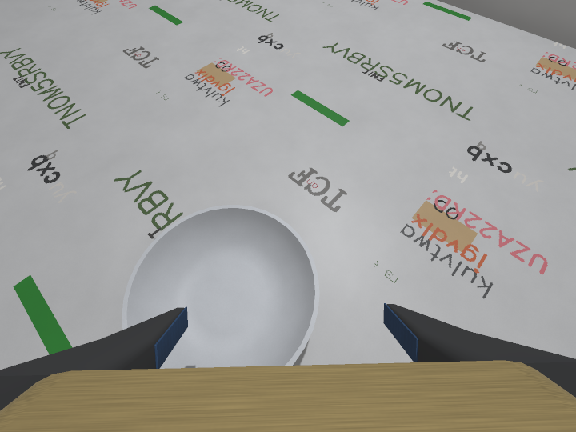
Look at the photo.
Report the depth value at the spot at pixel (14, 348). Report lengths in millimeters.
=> Approx. 181 millimeters.
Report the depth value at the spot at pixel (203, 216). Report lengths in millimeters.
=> Approx. 202 millimeters.
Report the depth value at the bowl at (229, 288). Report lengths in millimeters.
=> Approx. 197 millimeters.
